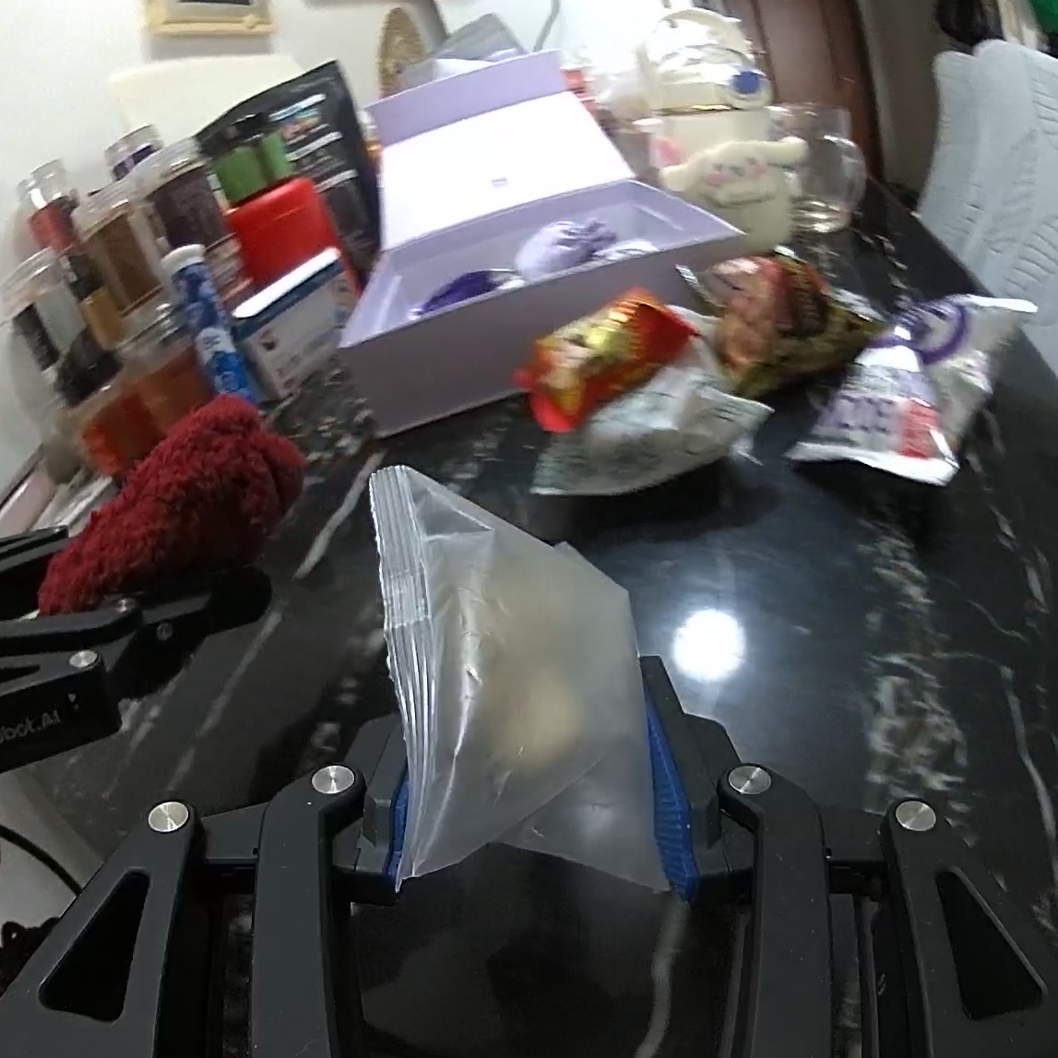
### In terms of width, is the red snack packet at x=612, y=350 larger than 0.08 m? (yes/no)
no

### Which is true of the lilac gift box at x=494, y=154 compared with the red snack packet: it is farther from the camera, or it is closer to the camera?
farther

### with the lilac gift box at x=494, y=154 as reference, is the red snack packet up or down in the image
down

